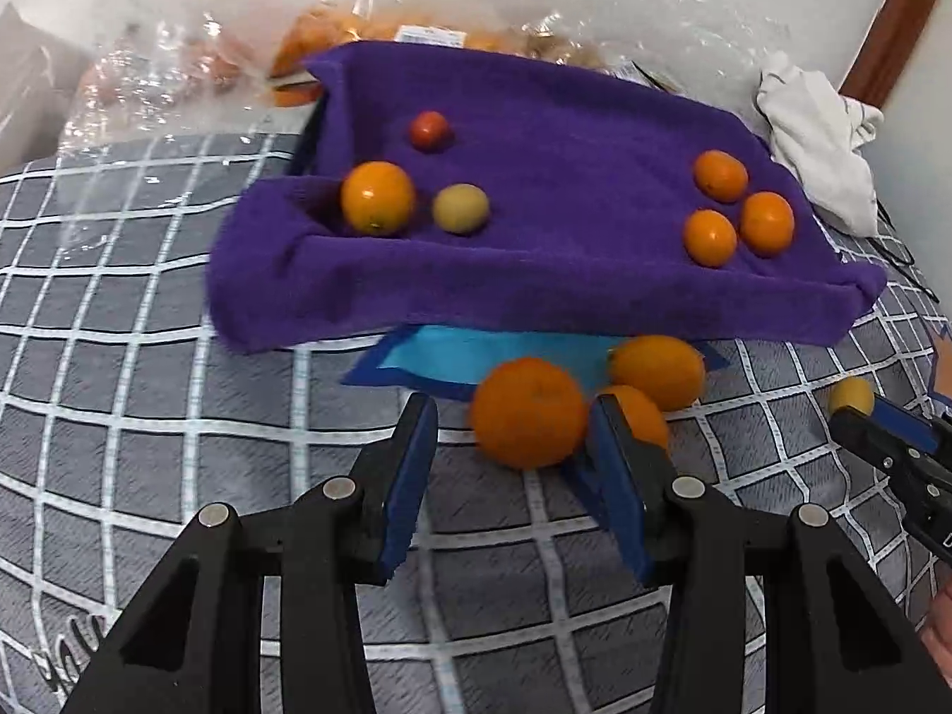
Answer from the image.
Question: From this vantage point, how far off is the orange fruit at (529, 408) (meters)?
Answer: About 0.136 m.

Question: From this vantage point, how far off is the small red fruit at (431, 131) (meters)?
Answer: About 0.230 m.

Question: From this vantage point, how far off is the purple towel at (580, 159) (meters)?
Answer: About 0.272 m.

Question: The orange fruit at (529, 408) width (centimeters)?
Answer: About 3.9 cm.

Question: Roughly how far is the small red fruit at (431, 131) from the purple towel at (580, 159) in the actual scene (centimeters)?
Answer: About 9.9 cm.

